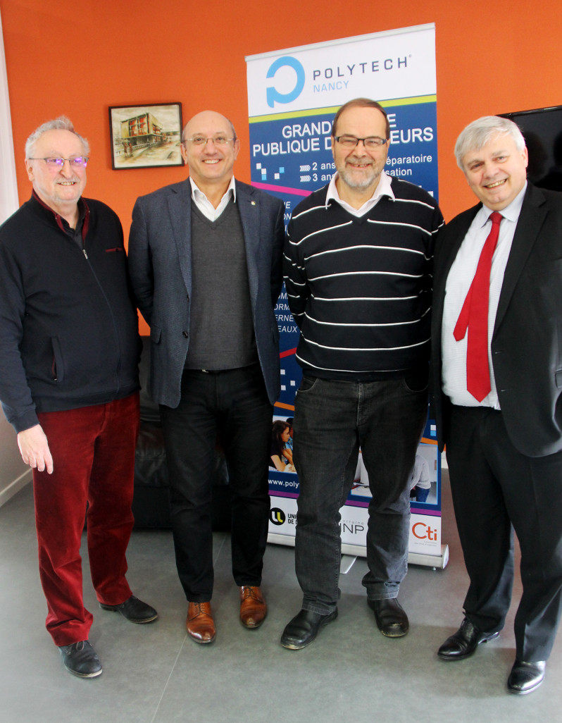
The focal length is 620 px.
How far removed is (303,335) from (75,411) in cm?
86

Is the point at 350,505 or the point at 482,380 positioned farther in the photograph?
the point at 350,505

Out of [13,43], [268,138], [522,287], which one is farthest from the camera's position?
[13,43]

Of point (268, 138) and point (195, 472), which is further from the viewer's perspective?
point (268, 138)

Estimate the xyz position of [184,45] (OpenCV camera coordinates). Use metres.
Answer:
(-0.63, -2.06, 4.02)

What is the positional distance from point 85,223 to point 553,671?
226 centimetres

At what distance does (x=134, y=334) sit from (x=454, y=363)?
1.14m

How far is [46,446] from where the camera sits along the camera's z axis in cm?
202

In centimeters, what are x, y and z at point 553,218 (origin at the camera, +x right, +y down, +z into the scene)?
(79, -41, 178)

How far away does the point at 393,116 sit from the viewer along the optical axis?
2.59 m

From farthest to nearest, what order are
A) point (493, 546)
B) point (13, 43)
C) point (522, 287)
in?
1. point (13, 43)
2. point (493, 546)
3. point (522, 287)

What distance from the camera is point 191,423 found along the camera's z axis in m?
2.30

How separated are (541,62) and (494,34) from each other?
31cm

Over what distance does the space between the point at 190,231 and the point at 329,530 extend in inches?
48.0

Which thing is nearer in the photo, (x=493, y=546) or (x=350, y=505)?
(x=493, y=546)

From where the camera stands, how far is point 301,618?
7.77 ft

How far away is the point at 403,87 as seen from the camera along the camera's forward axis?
256 cm

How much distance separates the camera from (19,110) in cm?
427

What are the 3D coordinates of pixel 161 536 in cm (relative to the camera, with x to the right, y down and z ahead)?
(-64, 93, 328)

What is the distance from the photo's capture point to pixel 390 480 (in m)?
2.30

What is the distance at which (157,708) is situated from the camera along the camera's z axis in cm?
203

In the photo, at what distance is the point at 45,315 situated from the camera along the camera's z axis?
6.67ft

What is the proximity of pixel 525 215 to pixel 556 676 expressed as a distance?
5.10 feet
